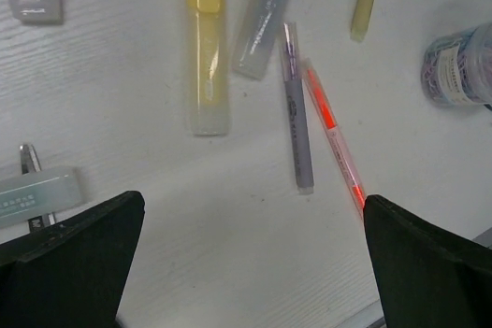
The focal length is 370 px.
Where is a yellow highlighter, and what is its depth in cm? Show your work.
Pixel: (209, 99)
Edge pixels: (189, 37), (224, 36)
Size in pixels = √((224 - 189)² + (37 - 36)²) = 35 px
True size ≈ 2.2 cm
Depth = focal length · true size / size in pixels = 370 · 2.2 / 35 = 23.3 cm
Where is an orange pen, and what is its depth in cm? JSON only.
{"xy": [311, 78], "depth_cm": 25.6}
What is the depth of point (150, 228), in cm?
22.9
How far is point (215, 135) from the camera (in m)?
0.239
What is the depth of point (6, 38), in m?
0.194
